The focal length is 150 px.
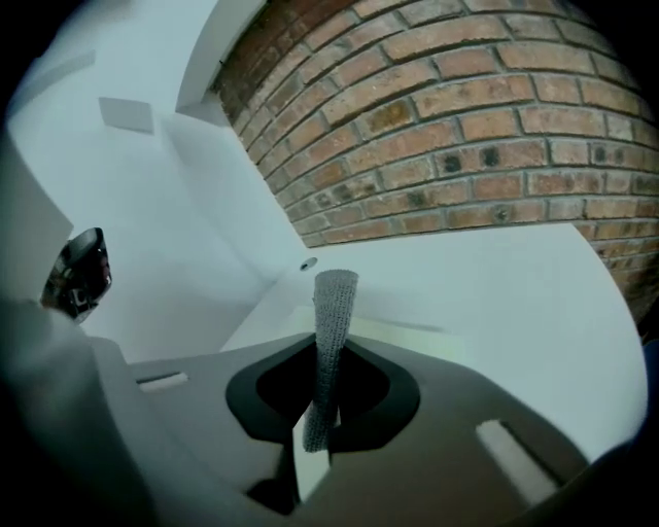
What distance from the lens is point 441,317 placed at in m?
0.193

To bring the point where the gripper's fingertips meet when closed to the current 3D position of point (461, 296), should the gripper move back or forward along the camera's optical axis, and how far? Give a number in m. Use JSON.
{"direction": "forward", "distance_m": 0.090}

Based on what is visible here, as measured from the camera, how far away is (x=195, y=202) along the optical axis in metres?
0.342

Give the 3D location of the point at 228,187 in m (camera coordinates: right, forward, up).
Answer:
(-0.321, 0.405, 0.224)

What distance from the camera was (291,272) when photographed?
520mm

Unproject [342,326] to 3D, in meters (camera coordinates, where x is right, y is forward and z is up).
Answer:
(0.006, 0.082, -0.037)

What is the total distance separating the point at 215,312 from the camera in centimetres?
38.4

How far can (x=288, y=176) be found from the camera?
424 mm

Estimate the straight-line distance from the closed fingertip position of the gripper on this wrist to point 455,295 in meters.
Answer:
0.226

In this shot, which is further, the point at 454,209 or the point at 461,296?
the point at 454,209

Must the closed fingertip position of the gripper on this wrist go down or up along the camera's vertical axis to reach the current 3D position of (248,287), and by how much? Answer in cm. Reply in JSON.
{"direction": "down", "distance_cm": 3.8}

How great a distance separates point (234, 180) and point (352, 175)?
37.3 cm

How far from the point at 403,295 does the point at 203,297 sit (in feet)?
1.666

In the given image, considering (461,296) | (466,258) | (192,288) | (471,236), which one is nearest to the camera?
(461,296)

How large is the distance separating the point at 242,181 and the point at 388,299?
0.540 metres

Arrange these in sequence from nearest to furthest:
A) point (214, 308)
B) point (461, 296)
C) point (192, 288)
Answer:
point (461, 296) → point (192, 288) → point (214, 308)

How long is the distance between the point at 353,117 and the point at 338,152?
0.279 feet

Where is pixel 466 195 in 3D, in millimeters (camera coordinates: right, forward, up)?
(275, 241, 131)

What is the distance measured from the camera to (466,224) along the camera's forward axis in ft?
0.909

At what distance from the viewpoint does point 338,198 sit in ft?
1.313

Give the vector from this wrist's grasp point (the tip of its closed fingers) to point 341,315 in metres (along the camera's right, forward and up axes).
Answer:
(0.013, -0.023, 0.022)

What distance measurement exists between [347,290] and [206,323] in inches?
19.43

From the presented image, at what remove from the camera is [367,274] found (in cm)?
34.5

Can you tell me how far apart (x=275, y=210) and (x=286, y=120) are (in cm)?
29.2

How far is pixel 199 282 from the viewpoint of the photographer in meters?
0.359

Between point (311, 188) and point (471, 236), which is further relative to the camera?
point (311, 188)

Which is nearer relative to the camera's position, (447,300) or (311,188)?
(447,300)
